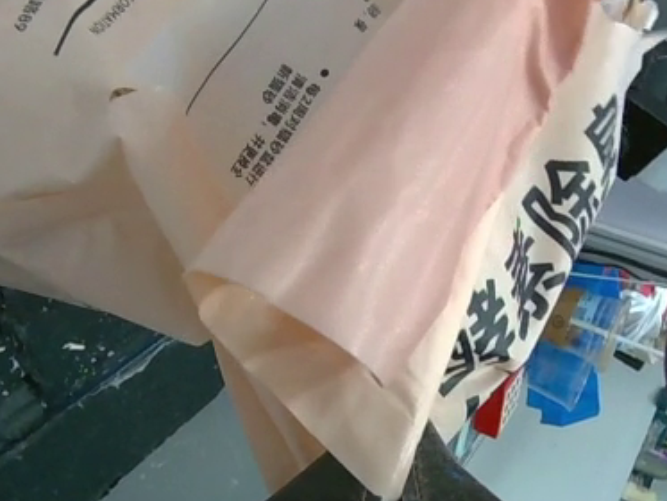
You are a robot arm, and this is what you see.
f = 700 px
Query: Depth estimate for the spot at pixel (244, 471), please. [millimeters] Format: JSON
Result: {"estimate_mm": 412}
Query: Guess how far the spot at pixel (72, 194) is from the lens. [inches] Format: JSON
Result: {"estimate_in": 5.7}
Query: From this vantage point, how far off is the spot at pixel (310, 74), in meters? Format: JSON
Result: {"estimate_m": 0.153}
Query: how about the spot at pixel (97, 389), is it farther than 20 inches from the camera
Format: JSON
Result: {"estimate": false}
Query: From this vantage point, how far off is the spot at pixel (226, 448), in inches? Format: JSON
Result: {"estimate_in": 15.3}
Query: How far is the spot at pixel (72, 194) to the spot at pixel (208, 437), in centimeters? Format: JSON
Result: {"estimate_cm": 25.4}
